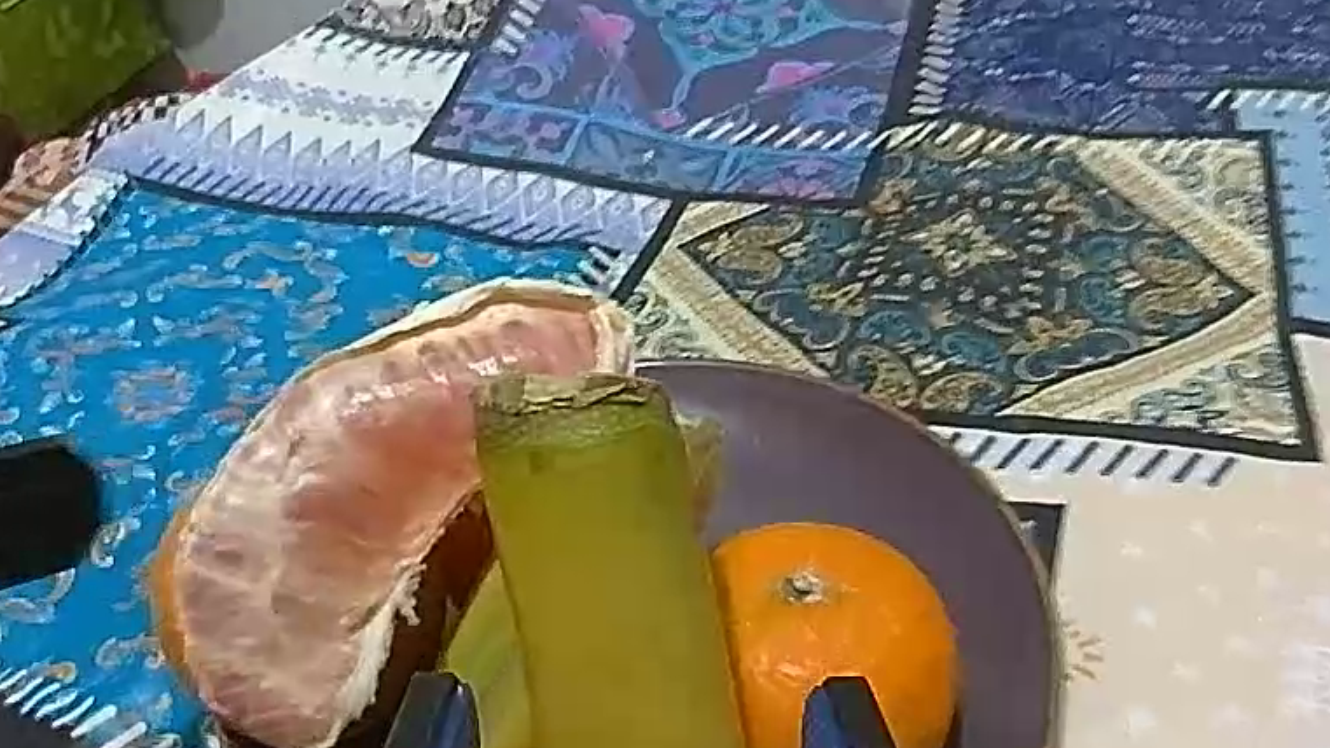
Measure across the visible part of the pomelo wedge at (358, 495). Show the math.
Real size ≈ 10.3 cm
Edge pixels: (203, 705), (519, 280)
Apparent size = √((519 - 203)² + (705 - 280)²) = 530 px
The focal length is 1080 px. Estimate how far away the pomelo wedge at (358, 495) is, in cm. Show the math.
Distance = focal length × real size / apparent size = 1080 × 10.3 / 530 = 21.0 cm
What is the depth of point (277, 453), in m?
0.19
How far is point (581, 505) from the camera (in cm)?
16.8
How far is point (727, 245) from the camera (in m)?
0.41
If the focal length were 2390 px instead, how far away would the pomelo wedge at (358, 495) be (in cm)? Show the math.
Distance = focal length × real size / apparent size = 2390 × 10.3 / 530 = 46.4 cm
